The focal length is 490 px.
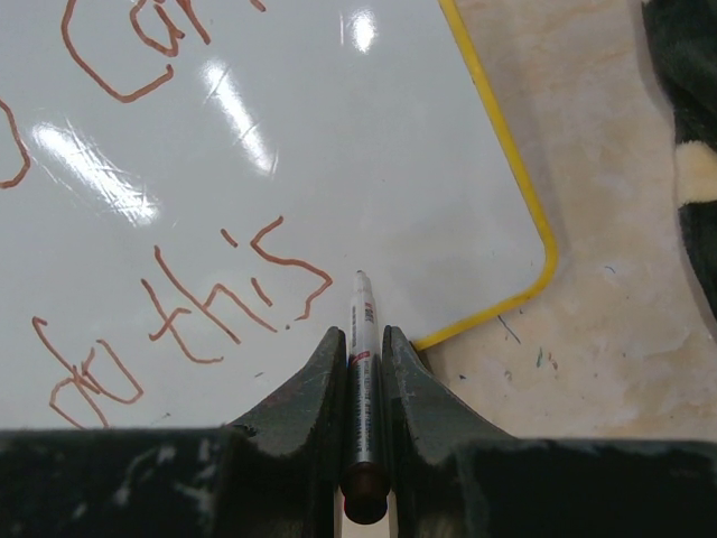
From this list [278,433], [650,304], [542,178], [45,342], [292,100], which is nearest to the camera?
[278,433]

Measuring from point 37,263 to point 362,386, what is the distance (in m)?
0.217

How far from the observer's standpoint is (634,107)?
0.999 ft

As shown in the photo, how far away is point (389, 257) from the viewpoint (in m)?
0.246

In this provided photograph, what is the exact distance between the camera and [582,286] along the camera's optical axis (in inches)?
10.61

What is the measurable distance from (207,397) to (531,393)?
18.2 cm

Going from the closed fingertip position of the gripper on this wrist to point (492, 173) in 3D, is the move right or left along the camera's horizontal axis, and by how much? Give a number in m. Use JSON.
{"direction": "right", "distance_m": 0.060}

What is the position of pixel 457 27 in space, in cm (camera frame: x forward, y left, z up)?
(20.3, -4.2, 10.2)

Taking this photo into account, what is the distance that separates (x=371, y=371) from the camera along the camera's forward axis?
0.123 m

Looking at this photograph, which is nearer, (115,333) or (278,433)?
(278,433)

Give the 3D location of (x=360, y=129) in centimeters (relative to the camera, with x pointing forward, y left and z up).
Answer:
(22.2, -0.1, 6.4)

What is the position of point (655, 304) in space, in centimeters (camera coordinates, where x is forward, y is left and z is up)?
(24.9, -15.9, -1.9)

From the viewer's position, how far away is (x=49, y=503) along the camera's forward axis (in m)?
0.032

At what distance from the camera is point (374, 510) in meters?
0.090

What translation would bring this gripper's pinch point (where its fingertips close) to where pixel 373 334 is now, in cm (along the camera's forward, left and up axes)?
(0.0, -0.1, 0.1)

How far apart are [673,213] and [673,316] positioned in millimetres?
63

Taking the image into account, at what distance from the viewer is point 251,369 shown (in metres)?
0.274

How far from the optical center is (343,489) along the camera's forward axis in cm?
9.0

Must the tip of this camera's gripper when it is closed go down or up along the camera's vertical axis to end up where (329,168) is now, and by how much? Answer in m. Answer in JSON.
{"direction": "up", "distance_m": 0.069}

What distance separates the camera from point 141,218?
0.795ft

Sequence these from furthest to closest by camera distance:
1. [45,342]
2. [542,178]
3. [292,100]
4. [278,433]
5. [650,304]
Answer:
[542,178] → [45,342] → [650,304] → [292,100] → [278,433]

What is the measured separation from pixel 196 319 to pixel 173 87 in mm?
116

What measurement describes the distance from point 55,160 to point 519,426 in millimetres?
265

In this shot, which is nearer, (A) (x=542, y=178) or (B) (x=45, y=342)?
(B) (x=45, y=342)

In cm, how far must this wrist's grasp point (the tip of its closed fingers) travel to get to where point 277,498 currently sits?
9.9

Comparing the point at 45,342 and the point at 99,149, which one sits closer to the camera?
the point at 99,149

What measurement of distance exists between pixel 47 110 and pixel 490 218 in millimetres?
211
